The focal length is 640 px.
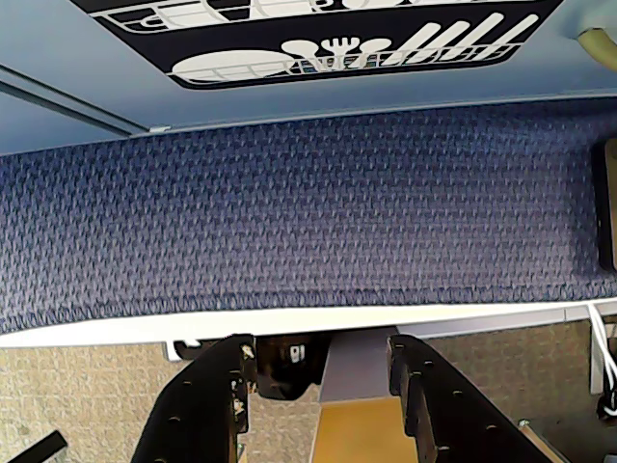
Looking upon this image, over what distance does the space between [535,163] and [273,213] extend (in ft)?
0.383

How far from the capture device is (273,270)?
27.9 centimetres

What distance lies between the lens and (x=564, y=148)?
272mm

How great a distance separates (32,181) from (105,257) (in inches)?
1.88

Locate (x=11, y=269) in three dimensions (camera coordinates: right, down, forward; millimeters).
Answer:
(-148, 19, 282)

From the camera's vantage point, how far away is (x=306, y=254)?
278 mm

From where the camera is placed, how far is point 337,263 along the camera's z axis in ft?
0.913

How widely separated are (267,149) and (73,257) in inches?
3.97

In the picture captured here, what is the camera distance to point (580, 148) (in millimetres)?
271

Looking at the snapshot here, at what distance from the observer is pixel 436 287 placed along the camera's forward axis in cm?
28.1

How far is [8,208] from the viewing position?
279 mm

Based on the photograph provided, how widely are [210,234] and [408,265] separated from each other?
88mm

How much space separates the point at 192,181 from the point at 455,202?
11.5 cm

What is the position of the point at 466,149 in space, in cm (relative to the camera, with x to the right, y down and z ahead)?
(5.8, -3.4, 27.2)

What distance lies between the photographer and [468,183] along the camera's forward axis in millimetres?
274

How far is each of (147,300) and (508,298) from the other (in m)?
0.163

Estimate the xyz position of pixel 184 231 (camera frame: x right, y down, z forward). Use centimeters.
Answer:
(-6.4, 0.1, 27.8)

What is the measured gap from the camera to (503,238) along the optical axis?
0.910 feet
